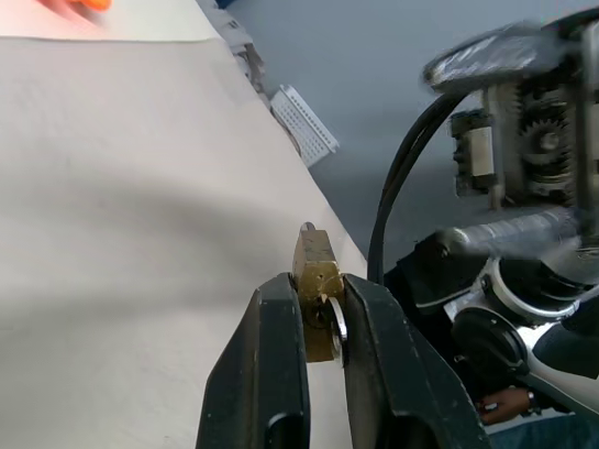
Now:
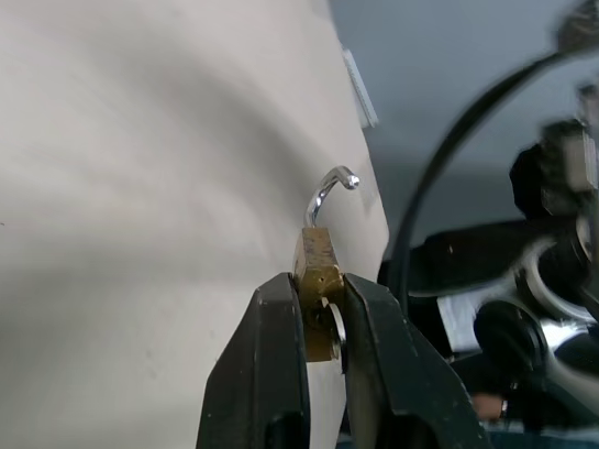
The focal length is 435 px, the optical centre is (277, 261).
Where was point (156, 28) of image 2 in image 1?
[71, 235]
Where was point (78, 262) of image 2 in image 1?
out of view
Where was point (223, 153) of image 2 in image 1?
[164, 305]
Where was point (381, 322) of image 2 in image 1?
on the gripper
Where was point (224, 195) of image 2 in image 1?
[175, 345]
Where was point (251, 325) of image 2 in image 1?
on the gripper
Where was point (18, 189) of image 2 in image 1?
out of view
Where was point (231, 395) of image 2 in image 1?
on the gripper
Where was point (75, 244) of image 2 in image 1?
out of view
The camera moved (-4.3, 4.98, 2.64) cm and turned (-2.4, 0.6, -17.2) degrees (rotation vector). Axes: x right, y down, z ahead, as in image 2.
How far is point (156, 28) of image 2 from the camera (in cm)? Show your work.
Match in image 1: (71, 235)
Lens distortion: small
With the camera's turn undone = (71, 235) rotated by (2.4, -0.6, 17.2) degrees = (84, 156)
Parallax in y = 156 - 28 = 128 px
Pixels from centre = 156 - 261 = -105 px
Depth = (focal length * move down - pixels from centre * move ahead) / parallax = (435 * 4.98 - (-105) * 2.64) / 128 = (2166.3 - (-277.2)) / 128 = 2443.5 / 128 = 19.1 cm
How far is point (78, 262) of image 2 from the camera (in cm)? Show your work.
Match in image 1: out of view, so can't triangulate
Estimated depth ≈ 12.6 cm
